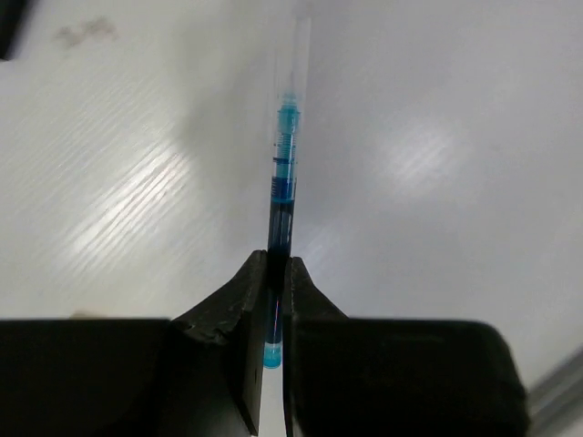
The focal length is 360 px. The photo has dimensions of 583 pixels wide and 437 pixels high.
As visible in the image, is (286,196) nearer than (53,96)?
Yes

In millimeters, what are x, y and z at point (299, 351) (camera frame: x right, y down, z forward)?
(1, 12, 33)

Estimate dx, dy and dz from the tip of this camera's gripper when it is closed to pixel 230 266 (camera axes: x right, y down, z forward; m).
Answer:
(-0.031, 0.010, 0.067)

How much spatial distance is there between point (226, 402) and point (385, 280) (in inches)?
7.61

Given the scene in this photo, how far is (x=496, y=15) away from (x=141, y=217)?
9.04 inches

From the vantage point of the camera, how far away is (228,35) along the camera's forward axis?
17.9cm

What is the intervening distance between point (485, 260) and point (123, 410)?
26.9 centimetres

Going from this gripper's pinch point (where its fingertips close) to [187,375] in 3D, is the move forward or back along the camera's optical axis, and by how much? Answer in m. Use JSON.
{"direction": "back", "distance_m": 0.106}

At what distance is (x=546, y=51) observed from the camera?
213 millimetres

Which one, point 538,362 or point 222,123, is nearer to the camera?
point 222,123

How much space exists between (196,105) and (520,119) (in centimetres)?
19.8

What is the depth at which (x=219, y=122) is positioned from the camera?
7.49 inches

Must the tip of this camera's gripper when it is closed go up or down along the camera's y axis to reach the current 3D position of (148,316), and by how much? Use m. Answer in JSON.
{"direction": "down", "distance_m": 0.041}

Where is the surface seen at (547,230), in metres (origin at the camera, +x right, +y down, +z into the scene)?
(0.183, 0.006, 0.254)

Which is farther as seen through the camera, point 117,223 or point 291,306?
point 117,223

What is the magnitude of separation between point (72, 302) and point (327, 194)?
0.528 feet

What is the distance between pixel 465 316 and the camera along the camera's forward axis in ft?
0.87

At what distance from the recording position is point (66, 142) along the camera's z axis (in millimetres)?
179

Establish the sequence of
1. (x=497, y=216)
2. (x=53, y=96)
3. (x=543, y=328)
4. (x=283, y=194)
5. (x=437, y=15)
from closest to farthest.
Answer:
1. (x=283, y=194)
2. (x=53, y=96)
3. (x=437, y=15)
4. (x=497, y=216)
5. (x=543, y=328)

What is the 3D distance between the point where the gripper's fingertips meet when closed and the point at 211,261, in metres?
0.08

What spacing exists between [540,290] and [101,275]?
1.009 feet

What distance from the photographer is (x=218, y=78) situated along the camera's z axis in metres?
0.18

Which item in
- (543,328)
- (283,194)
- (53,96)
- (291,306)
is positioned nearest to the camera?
(291,306)

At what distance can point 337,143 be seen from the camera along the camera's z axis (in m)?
0.21

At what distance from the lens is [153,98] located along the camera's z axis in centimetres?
18.1

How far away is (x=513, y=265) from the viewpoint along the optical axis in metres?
0.26

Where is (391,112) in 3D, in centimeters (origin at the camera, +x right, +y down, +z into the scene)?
(5.8, -6.3, 20.6)
